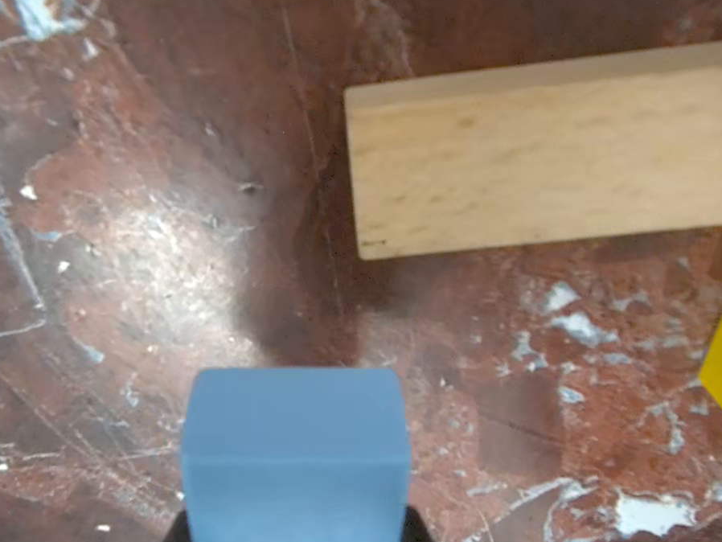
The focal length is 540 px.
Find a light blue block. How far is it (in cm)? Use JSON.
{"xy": [294, 451], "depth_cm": 6.7}
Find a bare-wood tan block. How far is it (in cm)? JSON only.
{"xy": [685, 137], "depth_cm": 8.1}
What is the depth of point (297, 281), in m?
0.110
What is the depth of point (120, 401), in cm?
12.6
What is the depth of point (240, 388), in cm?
7.4
